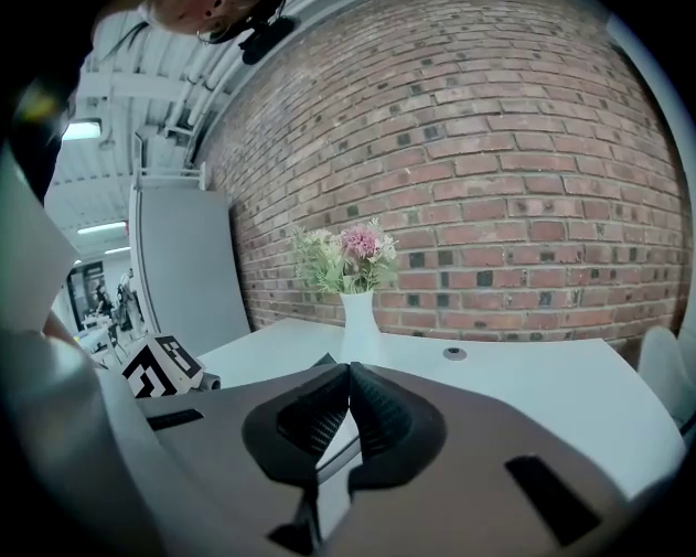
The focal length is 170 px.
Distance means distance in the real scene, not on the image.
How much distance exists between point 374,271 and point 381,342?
0.131 meters

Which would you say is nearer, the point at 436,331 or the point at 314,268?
the point at 314,268

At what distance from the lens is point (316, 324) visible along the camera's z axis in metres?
0.691

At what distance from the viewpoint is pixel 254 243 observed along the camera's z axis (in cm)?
88.9

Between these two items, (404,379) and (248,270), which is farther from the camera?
(248,270)

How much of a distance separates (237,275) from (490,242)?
138.6 centimetres

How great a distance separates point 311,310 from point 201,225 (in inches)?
32.64

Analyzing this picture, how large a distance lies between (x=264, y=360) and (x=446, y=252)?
0.629 m

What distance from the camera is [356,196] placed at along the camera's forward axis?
515 millimetres

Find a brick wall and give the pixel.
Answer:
(491, 162)

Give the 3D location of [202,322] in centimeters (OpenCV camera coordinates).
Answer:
(-85.6, 25.8, 78.0)

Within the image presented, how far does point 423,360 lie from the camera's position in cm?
37.6

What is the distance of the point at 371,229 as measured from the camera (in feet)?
0.795

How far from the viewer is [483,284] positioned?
37.7 cm

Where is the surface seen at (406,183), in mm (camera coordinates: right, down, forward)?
(168, -273, 429)

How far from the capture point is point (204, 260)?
2.611ft

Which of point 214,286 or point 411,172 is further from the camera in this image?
point 214,286

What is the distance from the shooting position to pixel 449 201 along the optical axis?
0.383 metres
